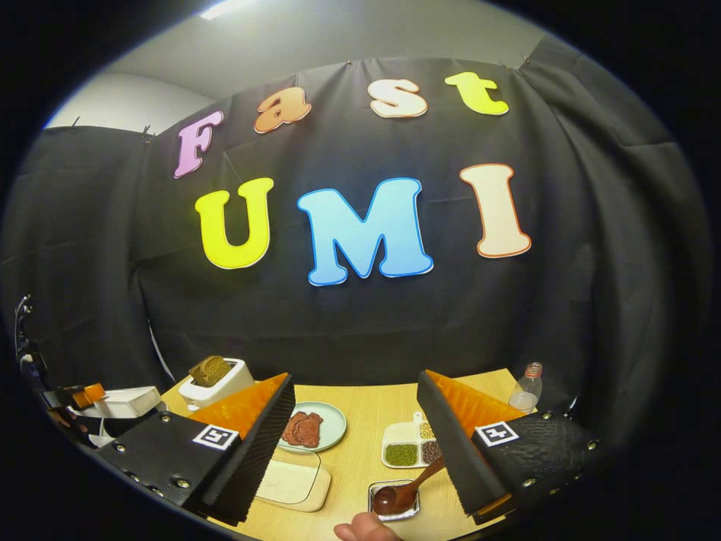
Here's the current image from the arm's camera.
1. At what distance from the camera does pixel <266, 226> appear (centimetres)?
Looks like 63.8 cm.
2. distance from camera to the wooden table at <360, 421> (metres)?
Estimated at 0.466 m.
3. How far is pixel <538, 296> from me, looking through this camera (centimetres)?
Maybe 53.6 cm.
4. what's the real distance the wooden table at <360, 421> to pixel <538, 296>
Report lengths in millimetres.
Somewhere around 597 mm.
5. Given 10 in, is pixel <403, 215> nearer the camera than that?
no
